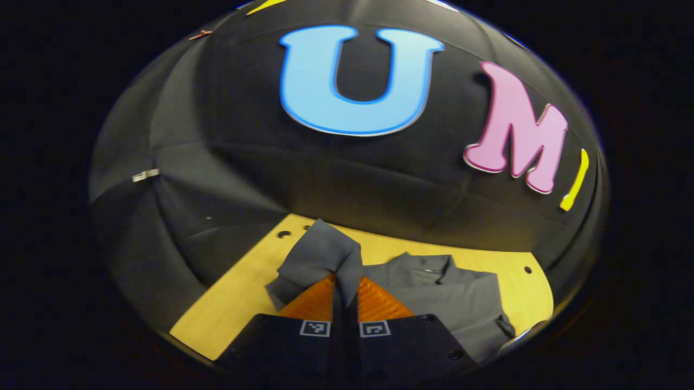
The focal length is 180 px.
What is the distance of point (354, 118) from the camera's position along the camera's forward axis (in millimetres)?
296

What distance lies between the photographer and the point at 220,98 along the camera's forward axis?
0.312 metres

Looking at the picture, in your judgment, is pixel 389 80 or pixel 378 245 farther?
pixel 378 245

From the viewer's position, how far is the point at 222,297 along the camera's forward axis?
24.4cm

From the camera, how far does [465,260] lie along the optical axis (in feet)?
1.405

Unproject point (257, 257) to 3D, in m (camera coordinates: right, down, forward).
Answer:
(-0.239, 0.174, 0.395)

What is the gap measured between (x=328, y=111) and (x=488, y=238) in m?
0.611

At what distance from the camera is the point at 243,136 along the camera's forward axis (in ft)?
1.247

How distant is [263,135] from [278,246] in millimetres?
340

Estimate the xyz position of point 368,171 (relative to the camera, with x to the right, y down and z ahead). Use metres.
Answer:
(0.048, -0.070, 0.373)

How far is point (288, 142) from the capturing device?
368mm

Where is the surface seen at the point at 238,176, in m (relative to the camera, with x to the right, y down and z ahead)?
(-0.347, -0.082, 0.474)

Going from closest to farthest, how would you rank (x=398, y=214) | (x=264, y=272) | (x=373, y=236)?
(x=264, y=272), (x=398, y=214), (x=373, y=236)

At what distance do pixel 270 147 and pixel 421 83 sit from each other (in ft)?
1.226

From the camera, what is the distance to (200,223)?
17.51 inches

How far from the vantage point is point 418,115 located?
0.267 metres

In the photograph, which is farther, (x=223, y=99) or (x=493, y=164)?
(x=223, y=99)

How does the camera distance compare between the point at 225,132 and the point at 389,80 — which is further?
the point at 225,132

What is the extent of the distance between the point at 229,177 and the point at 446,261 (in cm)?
73.7

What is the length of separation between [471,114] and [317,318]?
393 millimetres

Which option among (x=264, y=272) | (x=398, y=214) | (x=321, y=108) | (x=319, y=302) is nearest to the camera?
(x=319, y=302)

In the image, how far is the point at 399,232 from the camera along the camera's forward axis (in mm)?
494

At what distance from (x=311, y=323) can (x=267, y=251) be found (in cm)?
42.1
